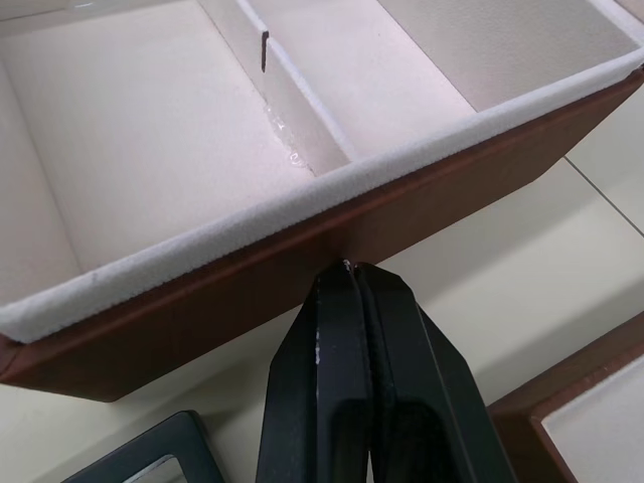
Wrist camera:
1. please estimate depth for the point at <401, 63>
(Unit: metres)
about 0.176 metres
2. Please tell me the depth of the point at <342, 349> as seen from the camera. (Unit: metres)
about 0.063 metres
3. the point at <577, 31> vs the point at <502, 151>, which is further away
the point at <577, 31>
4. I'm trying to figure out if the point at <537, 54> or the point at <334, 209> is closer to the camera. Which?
the point at <334, 209>
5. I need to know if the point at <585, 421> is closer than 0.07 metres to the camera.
nope
